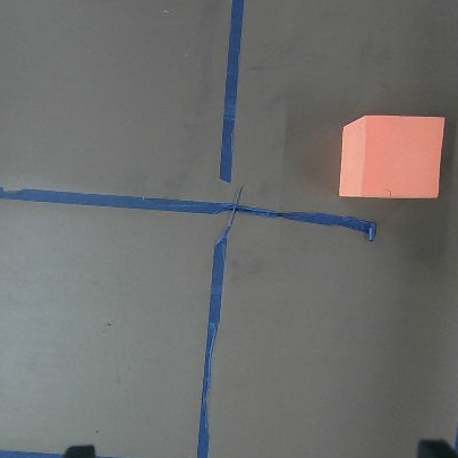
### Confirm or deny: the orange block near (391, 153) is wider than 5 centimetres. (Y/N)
Y

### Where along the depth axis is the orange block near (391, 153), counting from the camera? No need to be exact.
around 39 centimetres

